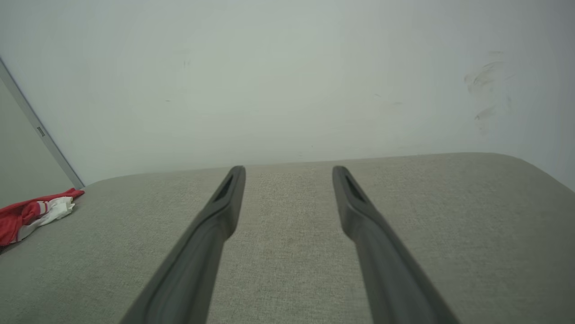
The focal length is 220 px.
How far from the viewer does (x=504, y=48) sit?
459 millimetres

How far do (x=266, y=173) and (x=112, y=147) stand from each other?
26.37 inches

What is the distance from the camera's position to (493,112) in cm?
52.2

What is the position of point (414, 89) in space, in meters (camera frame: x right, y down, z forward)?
(0.316, -0.173, 0.532)

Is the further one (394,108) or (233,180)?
(394,108)

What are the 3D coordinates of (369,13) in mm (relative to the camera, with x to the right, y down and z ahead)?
(184, -325, 478)

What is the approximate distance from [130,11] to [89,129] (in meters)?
0.46

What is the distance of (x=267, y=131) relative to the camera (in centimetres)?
64.9

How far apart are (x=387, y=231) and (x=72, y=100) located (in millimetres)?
1022

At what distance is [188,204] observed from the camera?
41.3 cm

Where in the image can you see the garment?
(31, 213)

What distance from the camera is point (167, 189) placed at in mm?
491

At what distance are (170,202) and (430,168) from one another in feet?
1.65

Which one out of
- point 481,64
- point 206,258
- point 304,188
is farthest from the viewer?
point 481,64

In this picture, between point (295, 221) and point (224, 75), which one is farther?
point (224, 75)

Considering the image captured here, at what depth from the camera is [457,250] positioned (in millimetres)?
247

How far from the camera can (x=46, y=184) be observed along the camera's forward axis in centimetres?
79.5

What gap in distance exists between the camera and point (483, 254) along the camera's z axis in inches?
9.37
